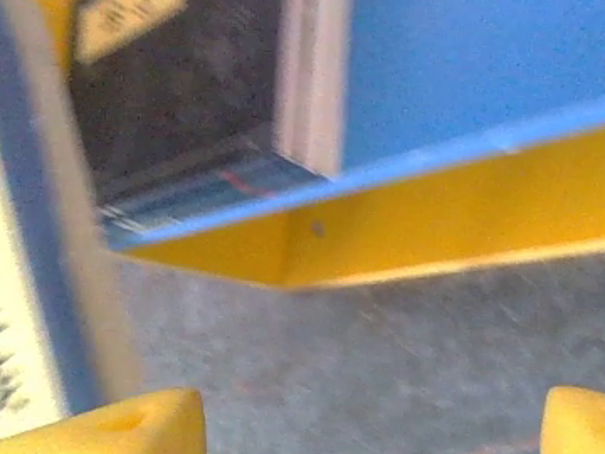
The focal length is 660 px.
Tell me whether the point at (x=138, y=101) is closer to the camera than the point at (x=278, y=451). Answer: yes
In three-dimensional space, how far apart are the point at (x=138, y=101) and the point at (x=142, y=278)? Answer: around 341 mm
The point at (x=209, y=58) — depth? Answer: around 260 mm
